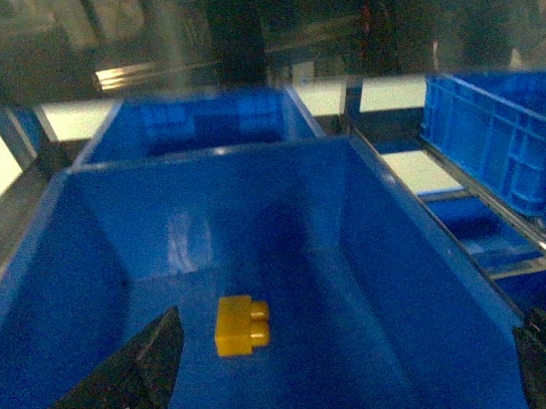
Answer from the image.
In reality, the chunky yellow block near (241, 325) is 0.060 meters wide.
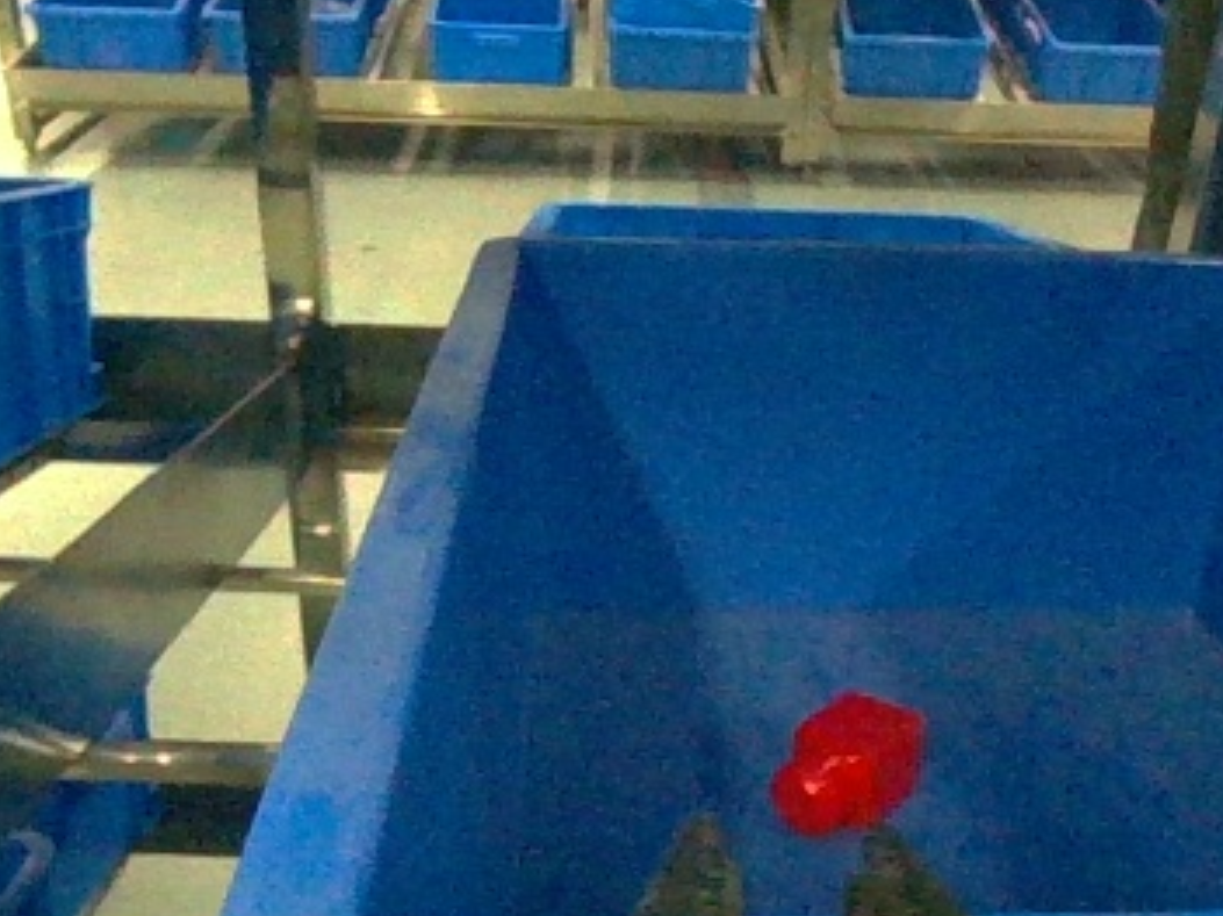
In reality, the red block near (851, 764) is 0.047 meters wide.
